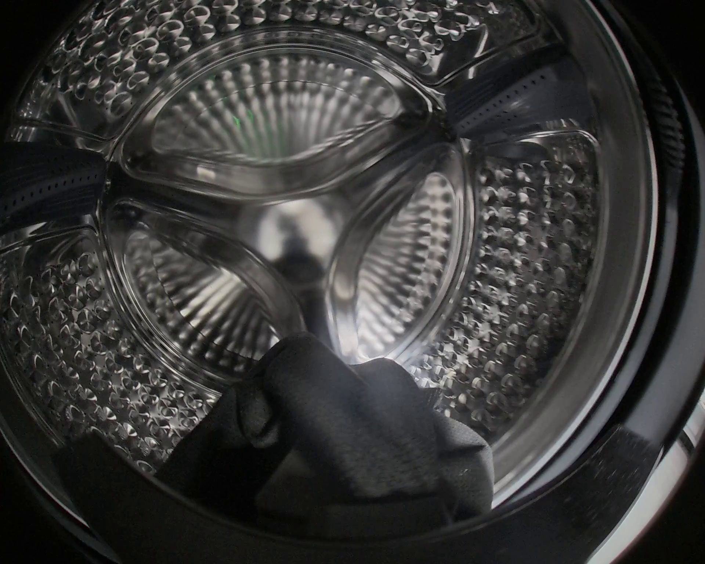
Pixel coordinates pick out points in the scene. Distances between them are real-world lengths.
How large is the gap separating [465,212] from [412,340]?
19.6cm

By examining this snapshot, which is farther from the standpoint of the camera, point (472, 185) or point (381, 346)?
point (381, 346)

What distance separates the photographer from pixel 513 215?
0.165 meters

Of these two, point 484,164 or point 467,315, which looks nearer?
point 484,164

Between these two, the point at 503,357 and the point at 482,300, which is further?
the point at 482,300

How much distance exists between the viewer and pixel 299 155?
0.156 meters

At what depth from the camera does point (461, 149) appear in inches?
7.21

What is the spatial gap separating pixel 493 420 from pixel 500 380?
0.044 meters

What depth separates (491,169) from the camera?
0.170 m

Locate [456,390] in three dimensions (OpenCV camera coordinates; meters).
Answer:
(0.128, 0.133, 0.194)

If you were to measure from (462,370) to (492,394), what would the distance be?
4.9cm

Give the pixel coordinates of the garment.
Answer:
(353, 433)

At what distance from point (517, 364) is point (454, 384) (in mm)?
81

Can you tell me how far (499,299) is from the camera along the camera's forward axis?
0.190 m

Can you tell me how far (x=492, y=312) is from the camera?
0.643 feet

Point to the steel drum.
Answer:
(514, 256)

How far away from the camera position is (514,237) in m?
0.170

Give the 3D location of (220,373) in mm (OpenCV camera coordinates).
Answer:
(-177, 125, 210)

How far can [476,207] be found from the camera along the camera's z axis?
21.2cm
